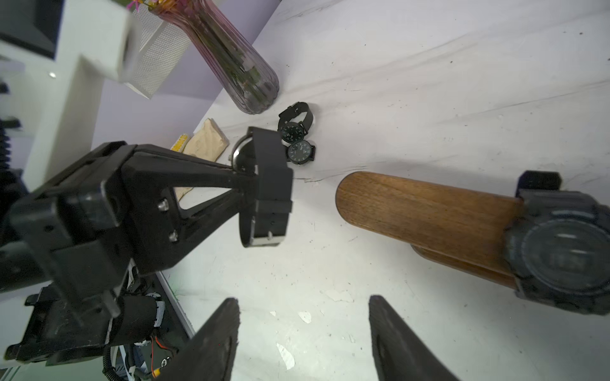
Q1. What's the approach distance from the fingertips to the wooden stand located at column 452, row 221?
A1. 0.069 meters.

